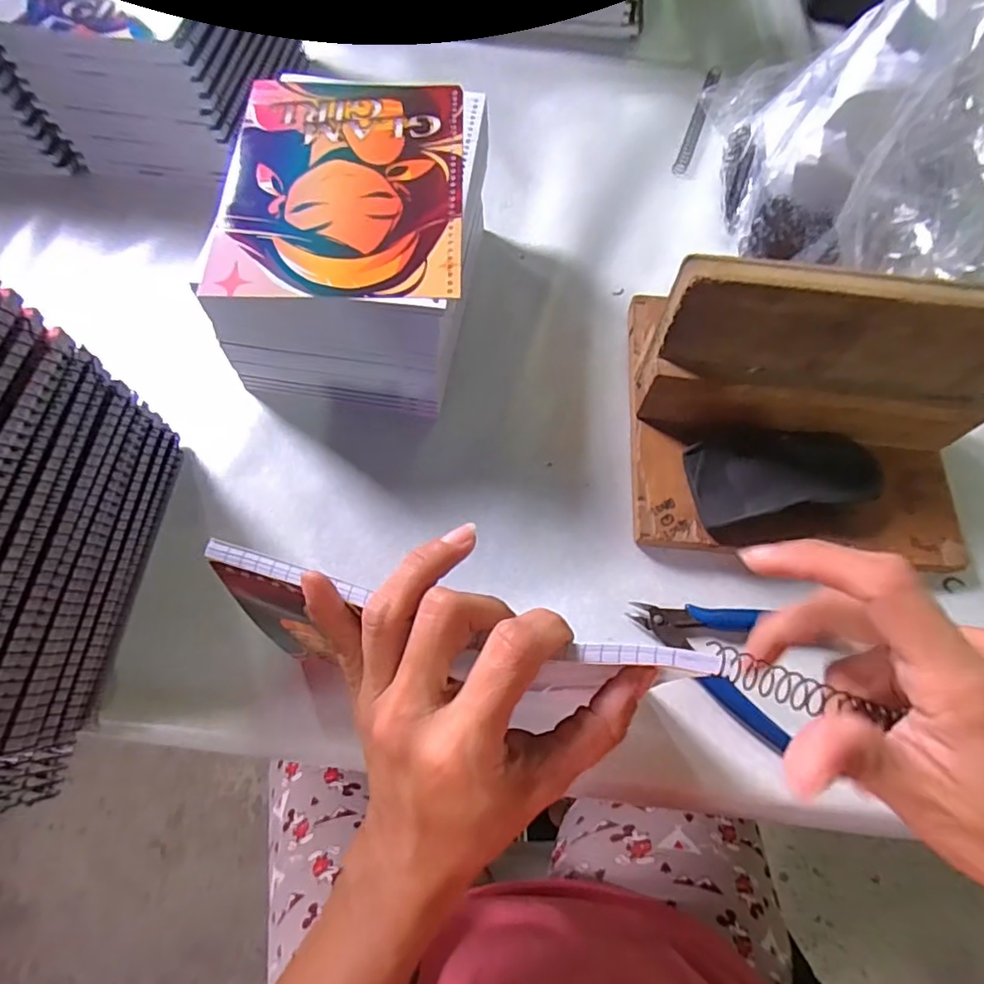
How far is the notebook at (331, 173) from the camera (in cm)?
35.2
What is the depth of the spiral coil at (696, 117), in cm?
53.9
